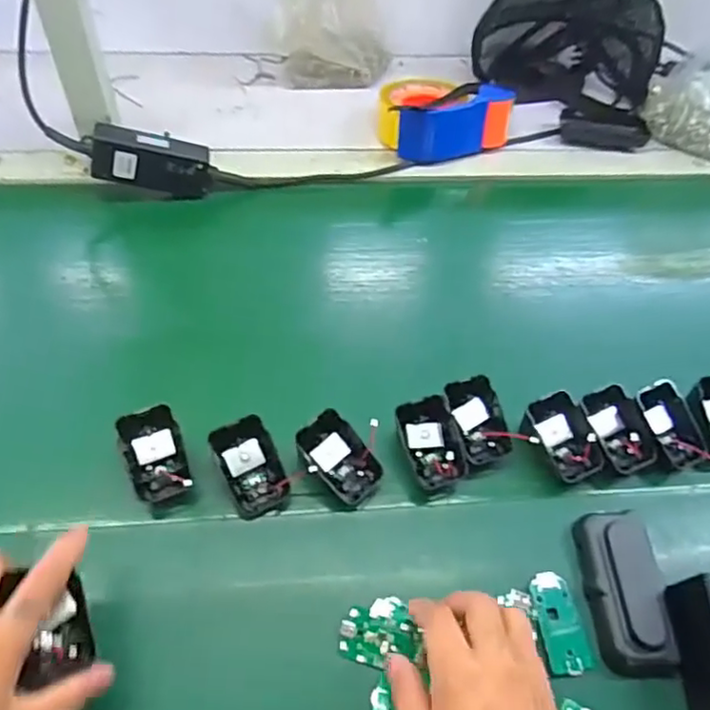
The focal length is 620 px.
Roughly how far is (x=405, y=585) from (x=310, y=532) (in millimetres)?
77

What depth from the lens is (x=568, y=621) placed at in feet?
1.403

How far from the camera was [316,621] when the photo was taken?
41.5 centimetres

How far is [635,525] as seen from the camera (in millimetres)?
454

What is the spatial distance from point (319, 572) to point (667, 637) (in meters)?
0.237

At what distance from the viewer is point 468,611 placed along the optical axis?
1.218ft

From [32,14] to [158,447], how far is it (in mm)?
400

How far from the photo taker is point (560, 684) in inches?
16.05

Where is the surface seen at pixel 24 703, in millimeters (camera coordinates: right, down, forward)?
(-171, 180, 318)

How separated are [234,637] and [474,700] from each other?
6.61 inches

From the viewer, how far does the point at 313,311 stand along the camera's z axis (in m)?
0.904

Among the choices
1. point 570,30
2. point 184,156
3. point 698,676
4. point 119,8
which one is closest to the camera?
point 698,676

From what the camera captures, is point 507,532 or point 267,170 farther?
point 267,170

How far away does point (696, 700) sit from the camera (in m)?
0.399

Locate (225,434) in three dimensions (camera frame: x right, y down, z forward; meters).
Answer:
(-0.098, 0.060, 0.464)

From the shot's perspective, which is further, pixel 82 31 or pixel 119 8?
pixel 119 8

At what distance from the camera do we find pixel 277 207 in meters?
0.786

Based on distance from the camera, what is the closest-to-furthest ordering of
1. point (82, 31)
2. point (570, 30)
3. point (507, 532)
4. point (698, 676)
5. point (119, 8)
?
1. point (698, 676)
2. point (507, 532)
3. point (82, 31)
4. point (119, 8)
5. point (570, 30)

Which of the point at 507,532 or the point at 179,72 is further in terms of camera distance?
the point at 179,72

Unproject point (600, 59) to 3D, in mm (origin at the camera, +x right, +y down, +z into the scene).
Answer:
(352, -425, 885)

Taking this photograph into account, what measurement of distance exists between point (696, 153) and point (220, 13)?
2.156 feet

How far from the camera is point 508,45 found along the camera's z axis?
0.845 meters

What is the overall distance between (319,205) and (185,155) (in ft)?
0.647
